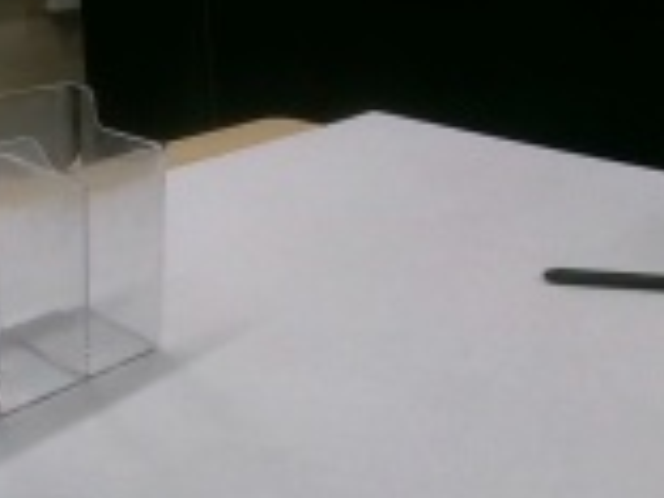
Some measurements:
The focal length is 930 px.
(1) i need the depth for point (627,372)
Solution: Point (627,372) appears at a camera distance of 40.2 centimeters.
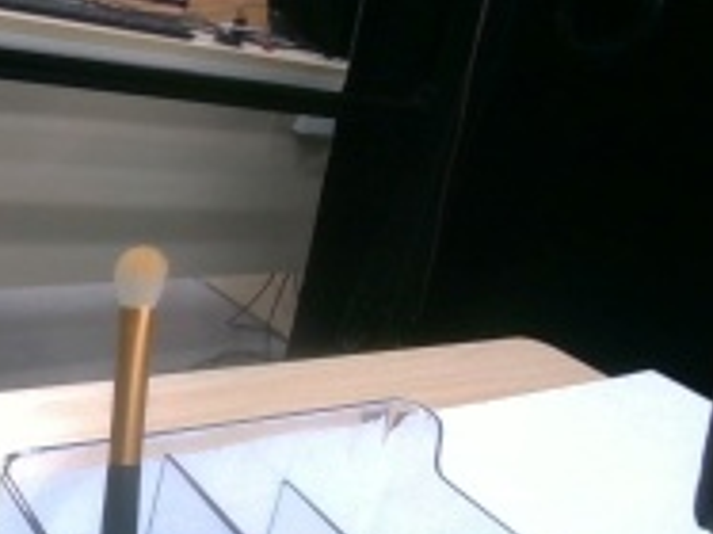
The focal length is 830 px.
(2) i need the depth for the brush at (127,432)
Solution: The brush at (127,432) appears at a camera distance of 17.8 centimeters.
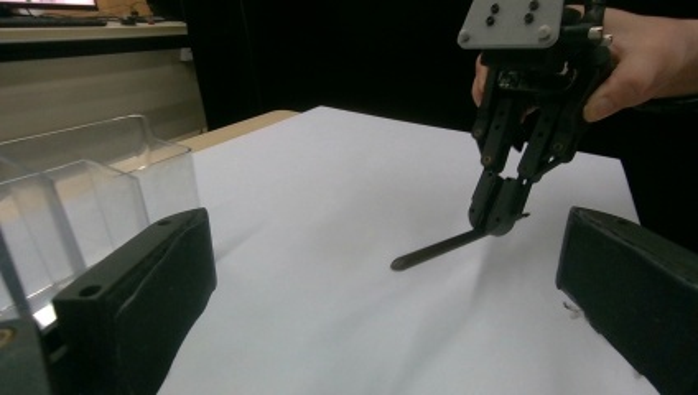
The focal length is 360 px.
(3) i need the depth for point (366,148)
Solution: Point (366,148) appears at a camera distance of 50.5 centimeters.
